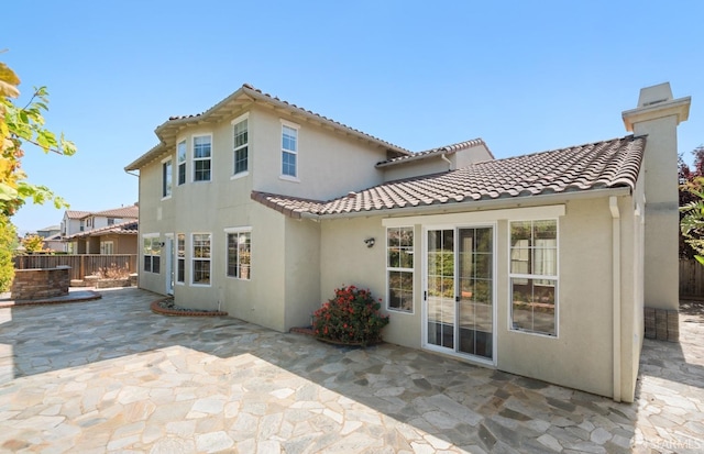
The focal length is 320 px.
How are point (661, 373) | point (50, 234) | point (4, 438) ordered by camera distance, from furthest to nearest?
point (50, 234) > point (661, 373) > point (4, 438)

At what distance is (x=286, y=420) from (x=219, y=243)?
8.21 m

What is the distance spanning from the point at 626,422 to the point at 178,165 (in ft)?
48.4

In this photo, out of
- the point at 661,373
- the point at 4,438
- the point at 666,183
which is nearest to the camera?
the point at 4,438

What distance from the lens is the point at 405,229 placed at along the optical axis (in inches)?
331

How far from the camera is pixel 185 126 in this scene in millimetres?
12336

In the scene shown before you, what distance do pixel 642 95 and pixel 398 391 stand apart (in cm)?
1124

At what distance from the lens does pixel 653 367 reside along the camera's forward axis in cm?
703

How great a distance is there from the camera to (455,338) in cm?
742

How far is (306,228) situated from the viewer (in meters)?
10.1

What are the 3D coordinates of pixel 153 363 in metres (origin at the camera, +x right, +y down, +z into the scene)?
(-4.36, 3.00, 7.09)

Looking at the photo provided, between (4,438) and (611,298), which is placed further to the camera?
(611,298)

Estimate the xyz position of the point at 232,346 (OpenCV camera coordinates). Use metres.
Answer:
(-3.04, 3.06, 8.23)

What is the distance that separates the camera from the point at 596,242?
18.7 feet

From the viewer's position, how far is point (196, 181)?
1233cm

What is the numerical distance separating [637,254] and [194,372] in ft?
32.8

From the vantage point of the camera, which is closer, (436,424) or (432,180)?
(436,424)

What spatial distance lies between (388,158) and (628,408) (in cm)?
1240

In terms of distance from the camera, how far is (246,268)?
1092 centimetres

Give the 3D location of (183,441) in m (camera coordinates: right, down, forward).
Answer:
(-2.26, 2.87, 4.31)

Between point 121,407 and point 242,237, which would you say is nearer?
point 121,407

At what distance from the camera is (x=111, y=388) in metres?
5.82

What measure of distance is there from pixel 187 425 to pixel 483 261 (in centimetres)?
615
